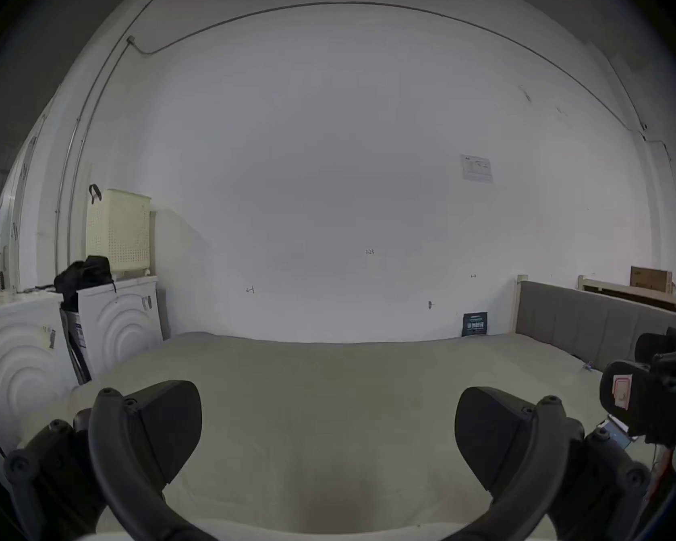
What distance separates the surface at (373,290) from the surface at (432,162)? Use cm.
78.4 cm
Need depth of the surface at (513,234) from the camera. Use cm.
113.4 cm
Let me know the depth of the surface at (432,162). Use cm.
112.0 cm
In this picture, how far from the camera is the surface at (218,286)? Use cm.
117.0 cm
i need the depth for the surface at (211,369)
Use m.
0.743 m
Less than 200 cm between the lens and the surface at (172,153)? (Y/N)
Y
